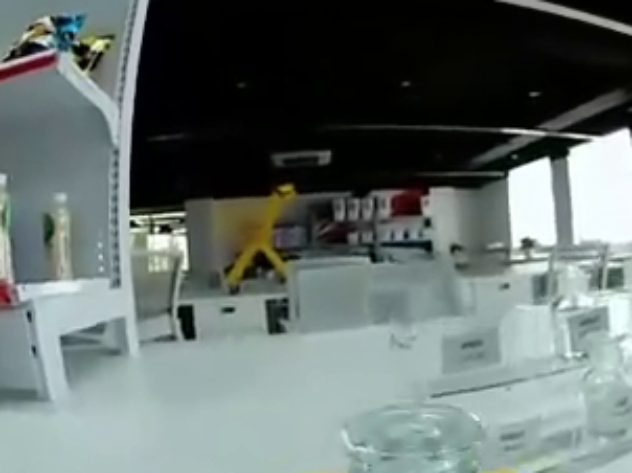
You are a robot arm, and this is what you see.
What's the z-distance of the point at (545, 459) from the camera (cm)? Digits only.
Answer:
26.4
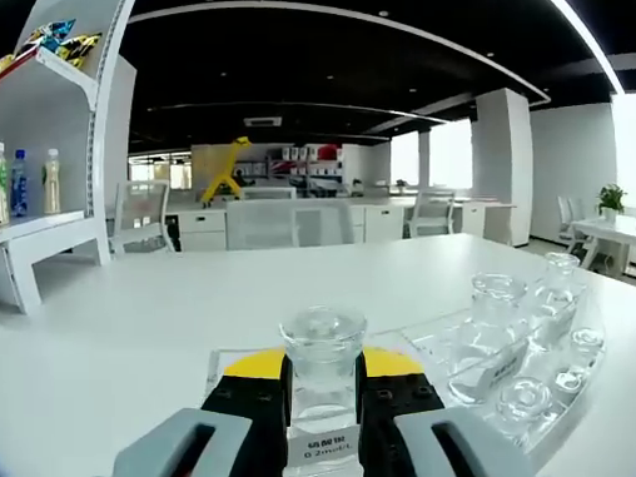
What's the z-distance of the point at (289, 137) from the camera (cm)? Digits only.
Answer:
492.7
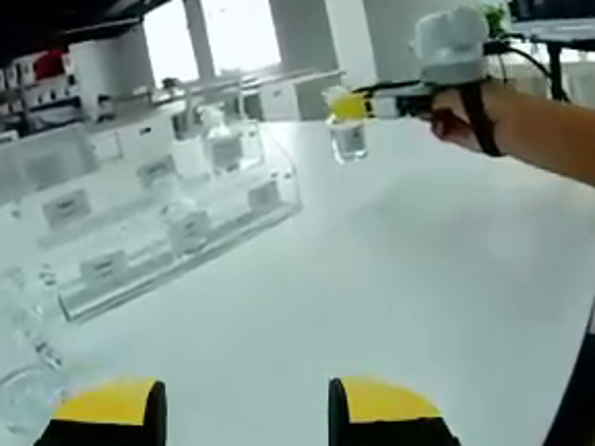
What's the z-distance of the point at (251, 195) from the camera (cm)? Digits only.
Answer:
54.1
